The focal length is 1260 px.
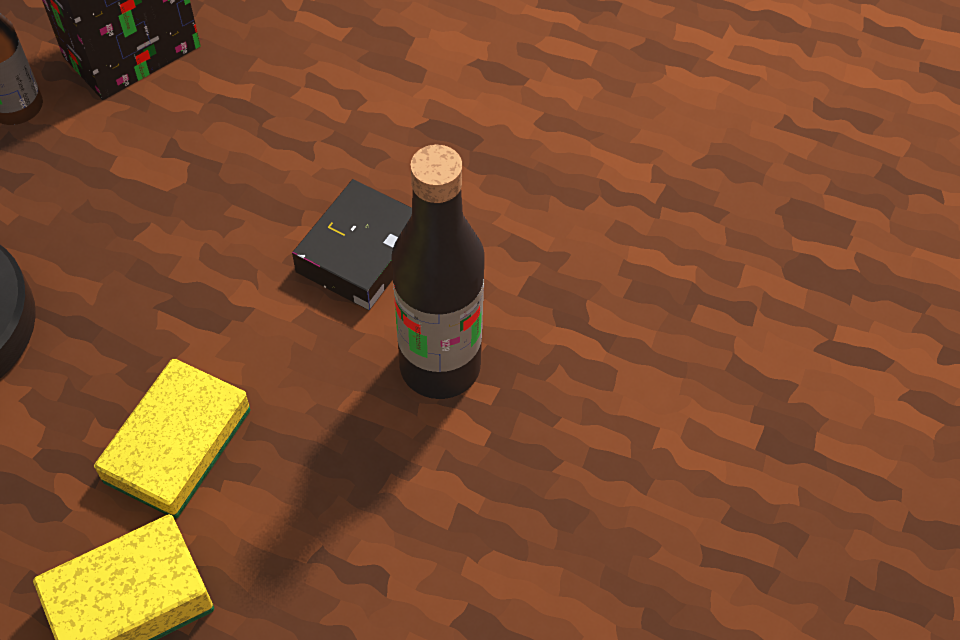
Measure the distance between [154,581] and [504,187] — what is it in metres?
0.416

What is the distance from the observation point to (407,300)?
0.818 meters

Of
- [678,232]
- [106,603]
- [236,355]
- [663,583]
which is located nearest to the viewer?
[106,603]

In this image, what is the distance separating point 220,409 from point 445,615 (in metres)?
0.211

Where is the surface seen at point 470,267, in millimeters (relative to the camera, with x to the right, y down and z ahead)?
(-6, -33, 798)

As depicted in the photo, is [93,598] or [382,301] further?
[382,301]

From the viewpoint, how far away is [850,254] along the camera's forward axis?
99.0 centimetres

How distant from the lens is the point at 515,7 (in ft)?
3.697

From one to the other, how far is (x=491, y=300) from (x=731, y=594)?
11.04 inches

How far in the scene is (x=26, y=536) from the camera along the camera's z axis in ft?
2.805

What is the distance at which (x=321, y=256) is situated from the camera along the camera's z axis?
37.27 inches

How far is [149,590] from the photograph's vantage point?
2.615ft

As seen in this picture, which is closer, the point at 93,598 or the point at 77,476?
the point at 93,598

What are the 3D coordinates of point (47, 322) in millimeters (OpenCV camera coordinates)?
(-323, 2, 945)

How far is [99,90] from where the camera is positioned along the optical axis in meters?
1.049

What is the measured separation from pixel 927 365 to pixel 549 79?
390 millimetres

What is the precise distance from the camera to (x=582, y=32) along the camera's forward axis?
1.112 m

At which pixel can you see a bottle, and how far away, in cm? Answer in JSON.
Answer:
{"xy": [438, 281], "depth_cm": 79.3}
